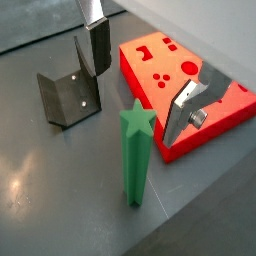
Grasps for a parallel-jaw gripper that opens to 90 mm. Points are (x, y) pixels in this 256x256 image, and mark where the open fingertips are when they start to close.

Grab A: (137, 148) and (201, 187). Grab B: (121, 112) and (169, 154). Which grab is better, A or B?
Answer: B

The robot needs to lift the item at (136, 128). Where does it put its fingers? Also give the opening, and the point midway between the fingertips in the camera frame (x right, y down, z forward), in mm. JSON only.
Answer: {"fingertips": [[110, 137], [163, 143]], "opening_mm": 56, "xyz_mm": [12, 10, 166]}

